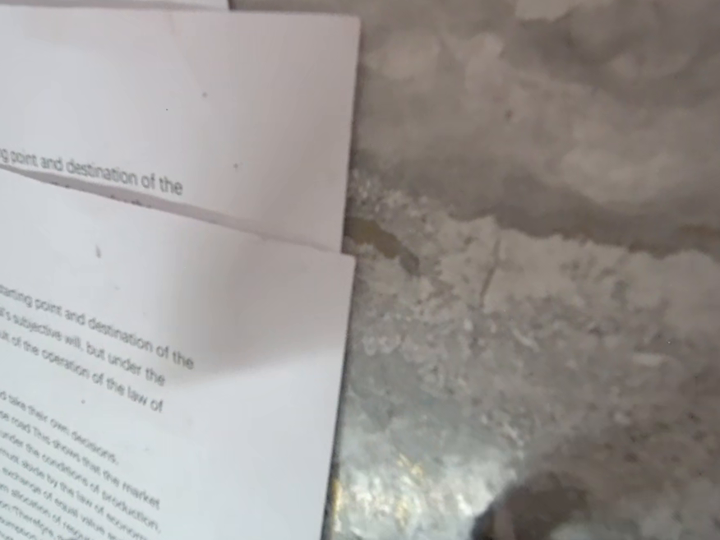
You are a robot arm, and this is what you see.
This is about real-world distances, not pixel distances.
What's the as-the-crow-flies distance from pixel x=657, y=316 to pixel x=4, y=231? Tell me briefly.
Close to 5.2 inches.

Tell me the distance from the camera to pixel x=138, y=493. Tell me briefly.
5.2 inches from the camera.

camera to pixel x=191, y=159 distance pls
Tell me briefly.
Close to 3.8 inches.

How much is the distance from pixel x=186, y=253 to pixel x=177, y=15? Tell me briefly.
Somewhere around 1.6 inches.

